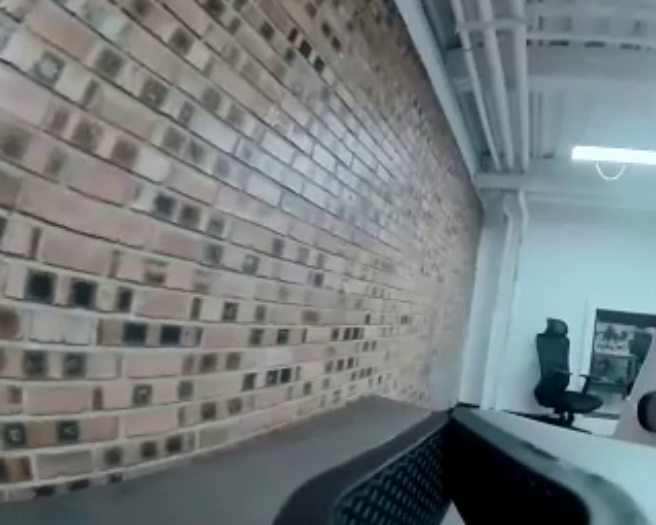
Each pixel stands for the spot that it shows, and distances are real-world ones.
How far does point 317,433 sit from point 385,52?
1.410 m

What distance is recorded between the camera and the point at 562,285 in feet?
8.599

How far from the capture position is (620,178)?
1965mm

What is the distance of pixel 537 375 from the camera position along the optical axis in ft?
8.655

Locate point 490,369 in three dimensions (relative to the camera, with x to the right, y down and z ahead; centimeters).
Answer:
(158.9, 115.4, 280.8)

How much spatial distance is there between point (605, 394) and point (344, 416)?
3.256 m

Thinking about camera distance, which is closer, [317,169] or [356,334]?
[317,169]

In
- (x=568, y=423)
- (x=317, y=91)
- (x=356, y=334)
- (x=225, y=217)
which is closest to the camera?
(x=225, y=217)

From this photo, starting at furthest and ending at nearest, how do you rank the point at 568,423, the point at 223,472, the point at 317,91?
1. the point at 568,423
2. the point at 317,91
3. the point at 223,472

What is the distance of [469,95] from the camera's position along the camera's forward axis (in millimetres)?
2037

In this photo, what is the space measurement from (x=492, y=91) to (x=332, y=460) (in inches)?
79.64

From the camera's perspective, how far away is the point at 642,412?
0.092 m

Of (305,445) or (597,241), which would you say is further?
(597,241)

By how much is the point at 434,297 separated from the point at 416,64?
4.881ft

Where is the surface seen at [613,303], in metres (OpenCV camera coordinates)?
(2.913, 0.503, 2.301)

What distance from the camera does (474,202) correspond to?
276.2cm

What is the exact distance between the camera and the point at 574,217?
2.622m

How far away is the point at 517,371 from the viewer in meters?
2.753

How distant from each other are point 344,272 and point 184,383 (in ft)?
2.127

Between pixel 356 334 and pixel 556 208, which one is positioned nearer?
pixel 356 334

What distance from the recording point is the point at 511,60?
4.548 feet

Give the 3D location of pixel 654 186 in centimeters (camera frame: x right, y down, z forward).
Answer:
(297.6, -73.5, 175.7)

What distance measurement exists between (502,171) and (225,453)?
9.738 feet
